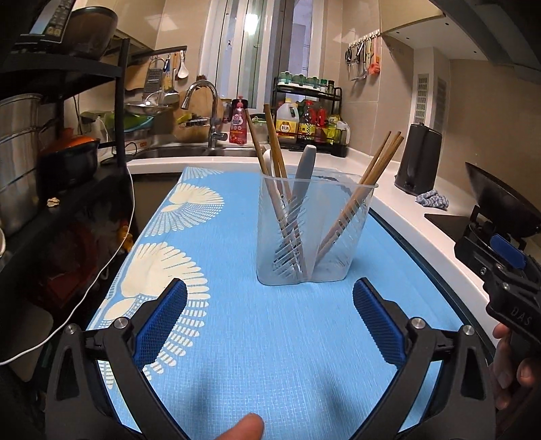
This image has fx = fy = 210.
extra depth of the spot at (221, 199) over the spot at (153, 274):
26 cm.
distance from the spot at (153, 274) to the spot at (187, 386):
17 cm.
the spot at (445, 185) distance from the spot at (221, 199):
97 cm.
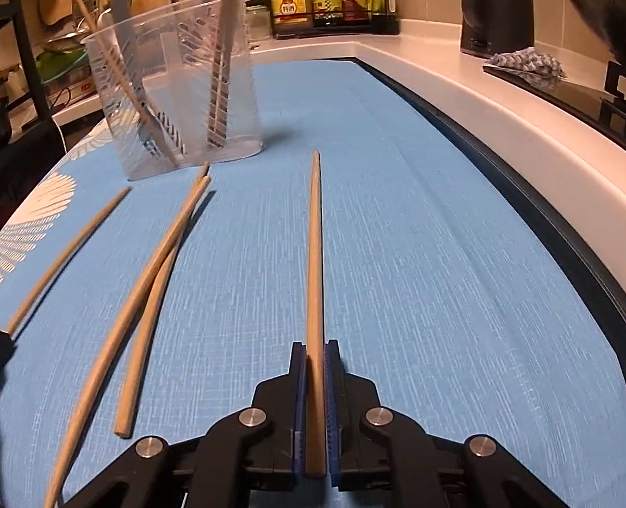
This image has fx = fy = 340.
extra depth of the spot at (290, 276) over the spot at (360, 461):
10 cm.
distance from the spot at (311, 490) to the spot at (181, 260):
14 cm.
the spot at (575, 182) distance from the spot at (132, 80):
34 cm.
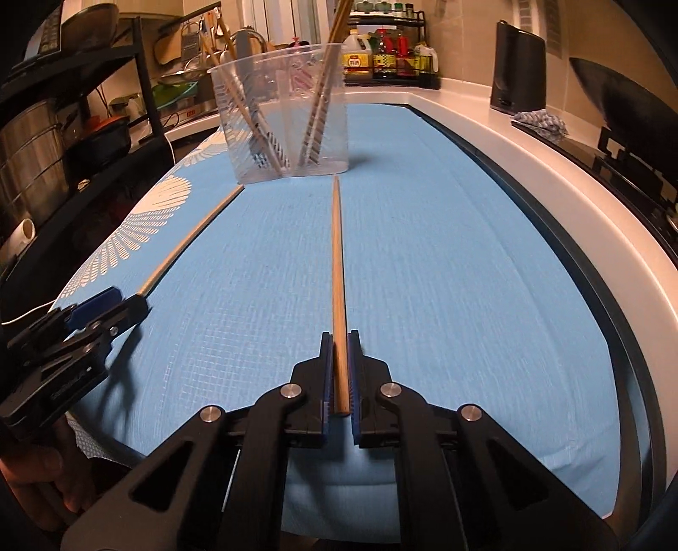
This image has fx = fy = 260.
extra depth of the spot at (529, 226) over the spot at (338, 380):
8 cm.
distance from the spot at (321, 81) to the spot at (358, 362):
26 cm.
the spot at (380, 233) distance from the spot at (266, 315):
10 cm.
